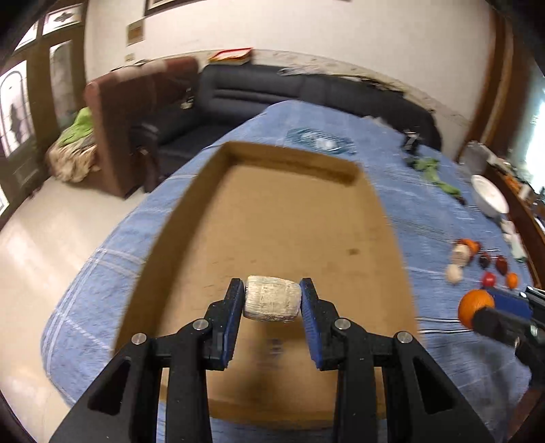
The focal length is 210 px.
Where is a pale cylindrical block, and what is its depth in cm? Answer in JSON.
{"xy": [273, 299], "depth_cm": 10.6}
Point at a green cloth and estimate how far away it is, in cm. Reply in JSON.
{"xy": [426, 165], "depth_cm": 41.5}
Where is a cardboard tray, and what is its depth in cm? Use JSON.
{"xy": [262, 210], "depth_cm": 23.5}
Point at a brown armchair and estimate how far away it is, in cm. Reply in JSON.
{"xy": [125, 94], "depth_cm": 83.9}
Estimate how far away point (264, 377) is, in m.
0.12
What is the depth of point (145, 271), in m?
0.13
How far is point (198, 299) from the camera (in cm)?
15.5
